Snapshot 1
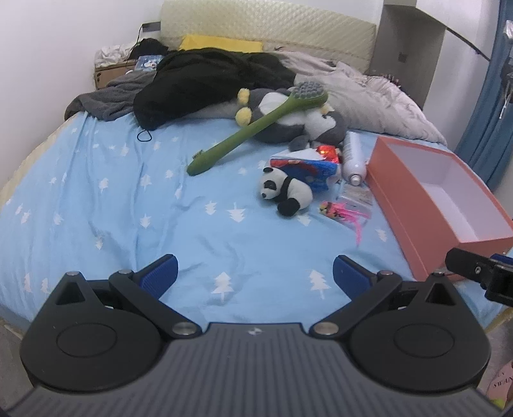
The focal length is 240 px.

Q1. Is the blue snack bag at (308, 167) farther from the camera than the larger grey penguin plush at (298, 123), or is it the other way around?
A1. The larger grey penguin plush

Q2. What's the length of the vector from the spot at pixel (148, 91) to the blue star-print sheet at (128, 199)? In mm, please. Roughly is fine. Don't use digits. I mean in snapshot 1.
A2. Four hundred twenty-six millimetres

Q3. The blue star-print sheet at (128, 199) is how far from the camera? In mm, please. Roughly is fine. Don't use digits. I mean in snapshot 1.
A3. Four hundred thirty-five millimetres

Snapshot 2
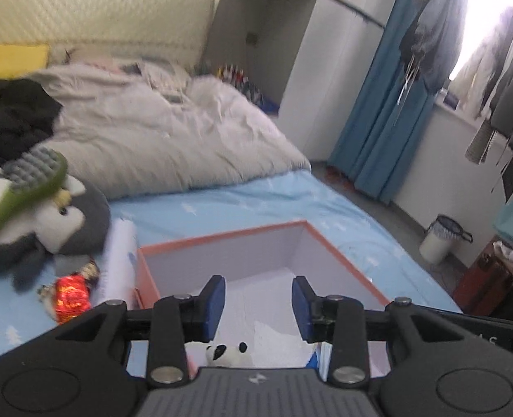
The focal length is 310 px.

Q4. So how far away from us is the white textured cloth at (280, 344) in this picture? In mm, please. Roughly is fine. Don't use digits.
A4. Four hundred fifty-eight millimetres

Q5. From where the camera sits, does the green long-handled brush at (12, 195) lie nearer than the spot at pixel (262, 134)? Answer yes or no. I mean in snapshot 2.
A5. Yes

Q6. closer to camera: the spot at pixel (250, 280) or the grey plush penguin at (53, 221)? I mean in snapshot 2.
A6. The grey plush penguin at (53, 221)

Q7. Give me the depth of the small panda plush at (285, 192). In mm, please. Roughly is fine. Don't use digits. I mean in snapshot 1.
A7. Four hundred fifty-one millimetres

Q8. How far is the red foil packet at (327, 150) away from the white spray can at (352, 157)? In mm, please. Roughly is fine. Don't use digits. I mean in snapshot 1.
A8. Sixty-nine millimetres

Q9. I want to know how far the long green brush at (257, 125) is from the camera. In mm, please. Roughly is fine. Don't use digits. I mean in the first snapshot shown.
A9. Five hundred seventy-two millimetres

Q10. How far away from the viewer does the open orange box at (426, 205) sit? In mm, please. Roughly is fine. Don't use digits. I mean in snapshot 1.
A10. Three hundred forty-four millimetres

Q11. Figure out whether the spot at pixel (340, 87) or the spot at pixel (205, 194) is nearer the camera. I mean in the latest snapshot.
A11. The spot at pixel (205, 194)

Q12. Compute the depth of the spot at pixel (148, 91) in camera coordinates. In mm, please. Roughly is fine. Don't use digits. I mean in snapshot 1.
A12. Six hundred fifty-nine millimetres

